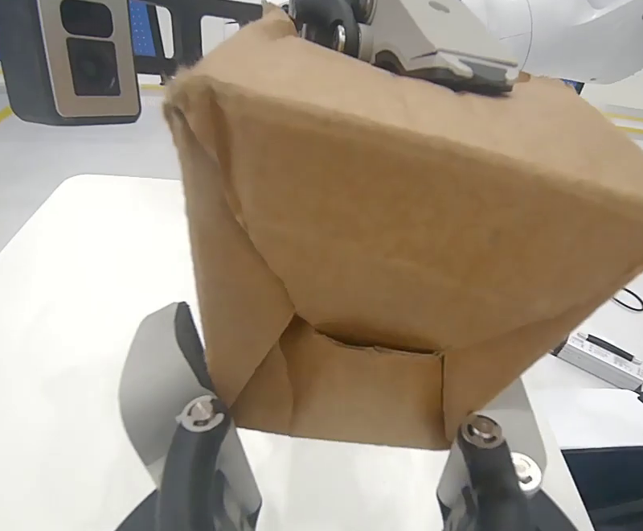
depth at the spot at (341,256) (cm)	6.5
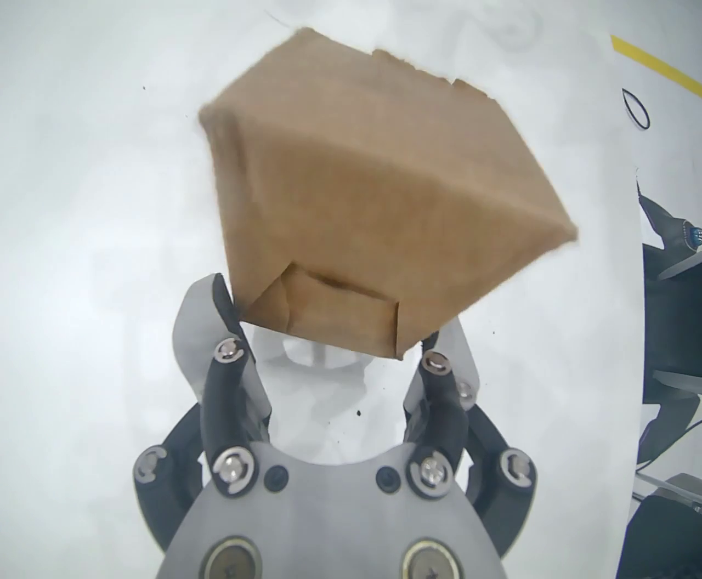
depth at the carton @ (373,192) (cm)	4.9
